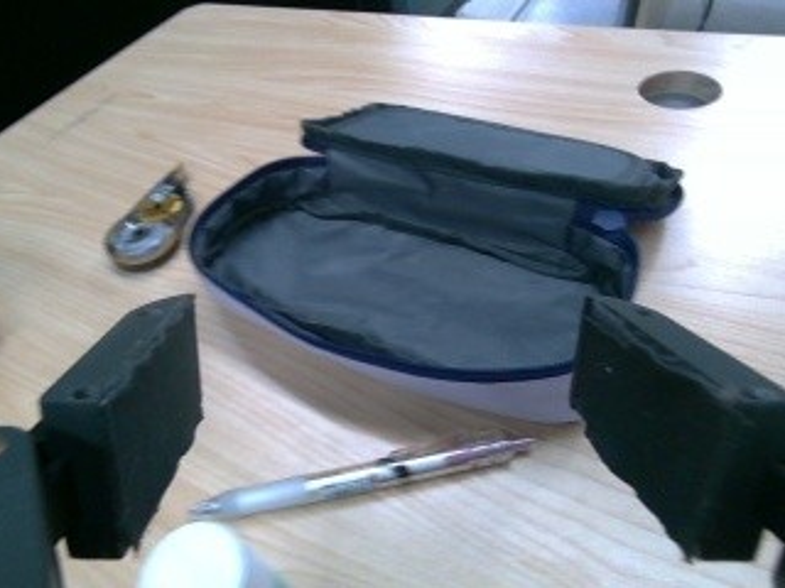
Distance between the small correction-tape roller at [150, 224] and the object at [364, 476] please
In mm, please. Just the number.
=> 232
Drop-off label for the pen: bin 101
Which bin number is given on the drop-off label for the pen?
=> Bin 101
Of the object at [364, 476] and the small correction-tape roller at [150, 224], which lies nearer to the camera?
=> object at [364, 476]
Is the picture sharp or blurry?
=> The picture is somewhat soft and blurry.
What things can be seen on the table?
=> Open pouch, pen, correction tape, white-topped object
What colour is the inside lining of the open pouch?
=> The lining is dark grey.
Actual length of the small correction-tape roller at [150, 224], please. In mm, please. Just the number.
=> 72
